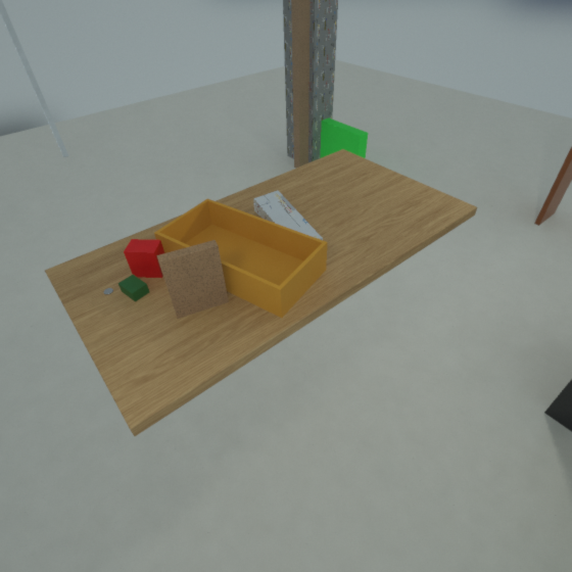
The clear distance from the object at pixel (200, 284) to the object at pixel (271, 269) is 1.4 cm.
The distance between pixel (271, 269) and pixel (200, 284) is 19.2 cm.
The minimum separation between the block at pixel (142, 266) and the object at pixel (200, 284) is 12.5 cm.
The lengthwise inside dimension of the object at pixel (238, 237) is 34.5 cm.
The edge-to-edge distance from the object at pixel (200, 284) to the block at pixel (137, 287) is 9.6 cm.
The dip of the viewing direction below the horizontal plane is 43 degrees.
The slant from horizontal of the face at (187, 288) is 90 degrees.
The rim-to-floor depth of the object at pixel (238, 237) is 7.3 cm.
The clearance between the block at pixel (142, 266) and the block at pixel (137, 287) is 1.8 cm.
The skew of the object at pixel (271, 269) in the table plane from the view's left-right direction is 34 degrees.
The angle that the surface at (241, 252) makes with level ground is 0 degrees.
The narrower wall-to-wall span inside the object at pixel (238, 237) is 16.6 cm.
